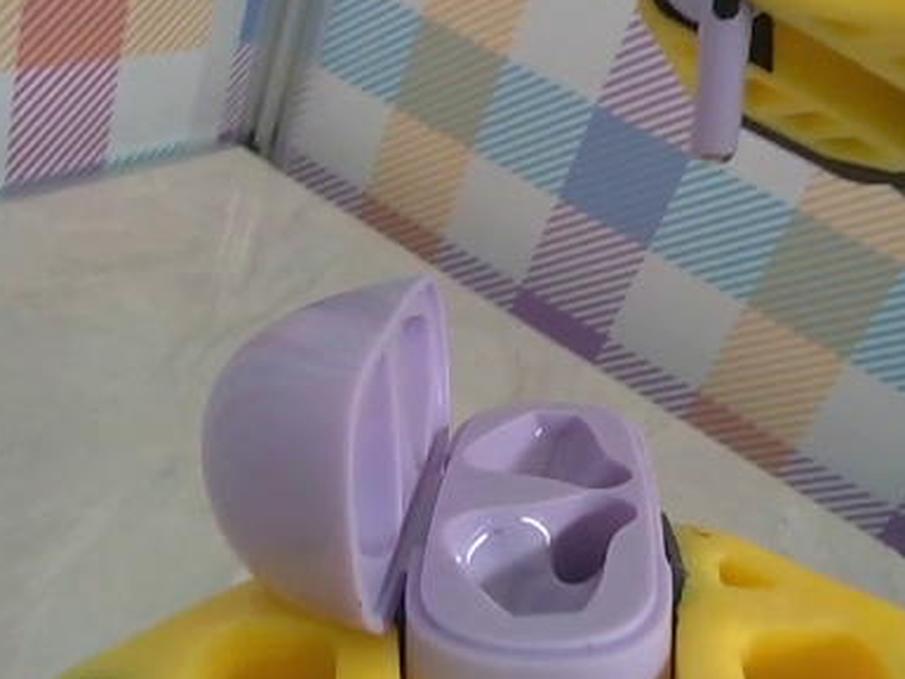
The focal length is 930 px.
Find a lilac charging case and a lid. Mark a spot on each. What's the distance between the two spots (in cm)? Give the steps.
Lilac charging case: at (515, 541), depth ≈ 7.4 cm
Lid: at (327, 412), depth ≈ 6.3 cm
Offset in the image plane ≈ 1.8 cm
Depth offset = 7.4 − 6.3 = 1.1 cm
Straight-line distance = √(offset in the image plane² + depth offset²) = √(1.8² + 1.1²) = 2.1 cm
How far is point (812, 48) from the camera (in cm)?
13.3
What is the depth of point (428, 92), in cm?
81.0
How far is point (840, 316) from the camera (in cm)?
69.6
